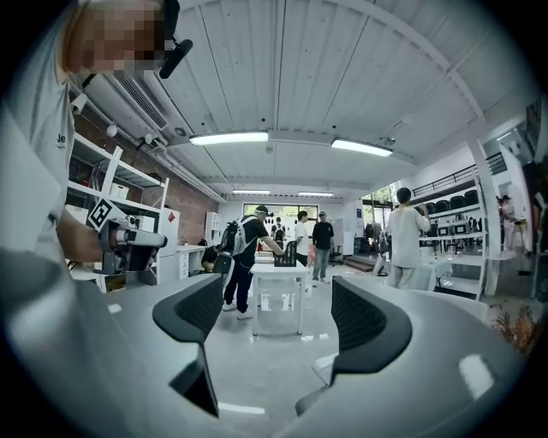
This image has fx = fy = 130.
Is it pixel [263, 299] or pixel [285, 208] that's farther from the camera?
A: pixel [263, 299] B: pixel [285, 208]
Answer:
B
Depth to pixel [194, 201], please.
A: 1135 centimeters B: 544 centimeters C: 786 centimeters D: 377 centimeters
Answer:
D
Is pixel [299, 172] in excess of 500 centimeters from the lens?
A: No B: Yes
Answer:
A
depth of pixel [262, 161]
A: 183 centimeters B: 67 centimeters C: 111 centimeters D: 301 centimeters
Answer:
D
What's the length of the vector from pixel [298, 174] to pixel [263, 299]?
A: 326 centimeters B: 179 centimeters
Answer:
A
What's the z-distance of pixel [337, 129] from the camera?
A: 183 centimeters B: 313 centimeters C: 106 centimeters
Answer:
A
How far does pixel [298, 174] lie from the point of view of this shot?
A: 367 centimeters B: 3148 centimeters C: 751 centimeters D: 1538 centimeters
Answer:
A
